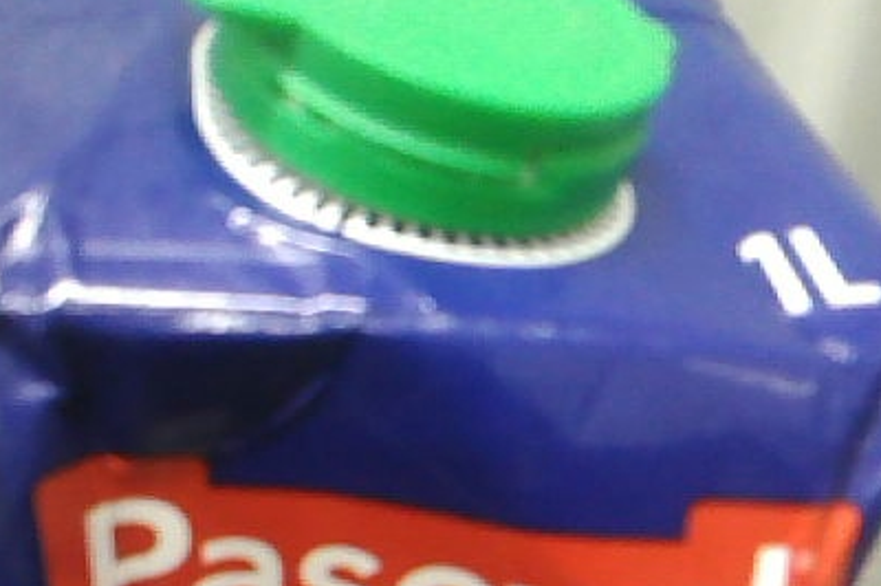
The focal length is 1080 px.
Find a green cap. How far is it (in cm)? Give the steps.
Pixel: (450, 102)
Edge pixels: (227, 105), (653, 105)
Apparent size = 653 − 227 = 426 px
Actual size ≈ 2.5 cm
Depth = focal length × actual size / apparent size = 1080 × 2.5 / 426 = 6.3 cm
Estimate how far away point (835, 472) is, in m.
0.060
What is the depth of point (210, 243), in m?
0.059
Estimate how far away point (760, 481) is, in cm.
6.0
